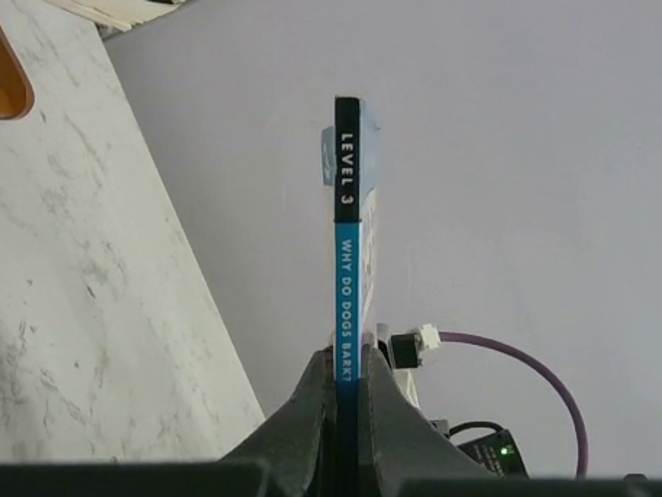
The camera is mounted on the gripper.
<question>Is it more than 50 centimeters from the camera to point (129, 54)? Answer yes or no.</question>
<answer>Yes.</answer>
<question>What's the additional depth of point (490, 6) compared with point (122, 344)?</question>
<answer>Around 25 centimeters.</answer>
<question>Does point (658, 238) lie beyond 46 centimeters of the camera? Answer yes or no.</question>
<answer>Yes.</answer>
<question>How far off is point (57, 13) from whoever took this picture?</question>
<answer>Around 66 centimeters.</answer>
